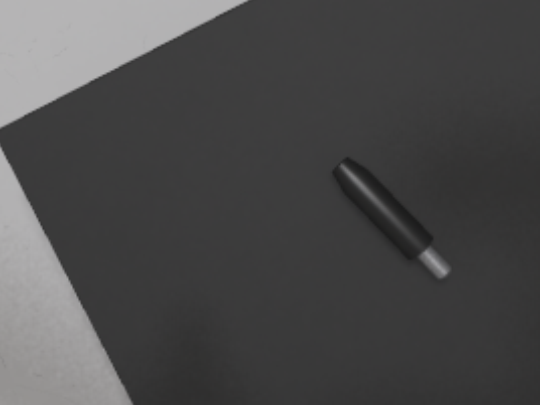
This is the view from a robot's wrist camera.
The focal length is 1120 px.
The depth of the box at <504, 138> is 13 inches.
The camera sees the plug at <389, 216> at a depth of 13 inches.
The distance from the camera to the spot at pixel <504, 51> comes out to 13 inches.
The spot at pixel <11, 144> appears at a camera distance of 14 inches.
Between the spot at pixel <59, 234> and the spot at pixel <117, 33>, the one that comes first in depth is the spot at pixel <59, 234>.
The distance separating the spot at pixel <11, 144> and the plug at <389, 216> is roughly 5 inches.
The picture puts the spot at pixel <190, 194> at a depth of 14 inches.
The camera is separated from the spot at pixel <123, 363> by 14 inches.
